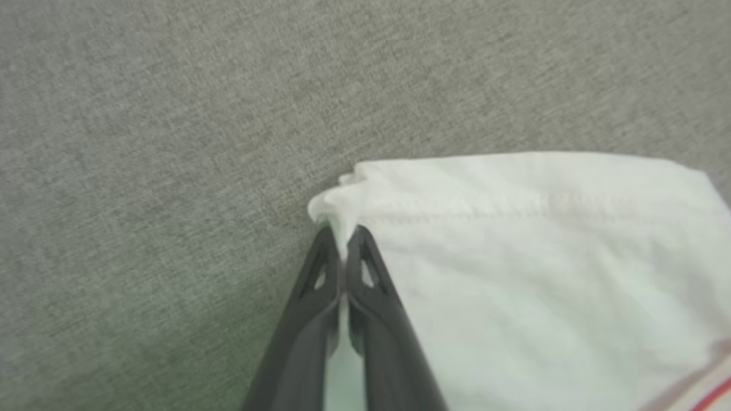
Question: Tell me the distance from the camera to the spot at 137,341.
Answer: 9.2 centimetres

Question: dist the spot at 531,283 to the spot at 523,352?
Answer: 1.9 centimetres

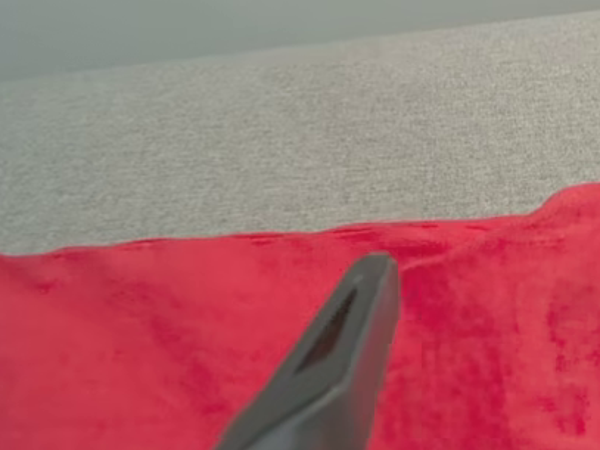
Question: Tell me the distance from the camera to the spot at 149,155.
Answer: 32.2 centimetres

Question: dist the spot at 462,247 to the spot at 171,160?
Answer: 15.1 centimetres

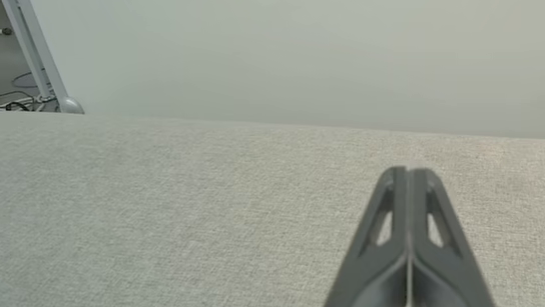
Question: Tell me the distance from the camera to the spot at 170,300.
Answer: 30.8 centimetres

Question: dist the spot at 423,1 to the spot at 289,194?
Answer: 33.8 centimetres

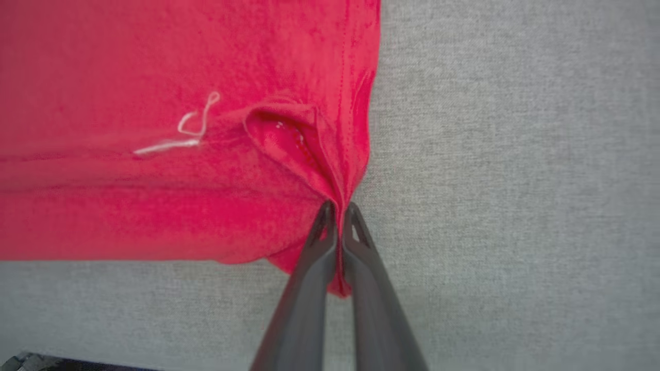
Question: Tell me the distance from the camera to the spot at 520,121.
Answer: 11.5 centimetres

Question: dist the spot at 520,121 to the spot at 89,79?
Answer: 21.0 centimetres

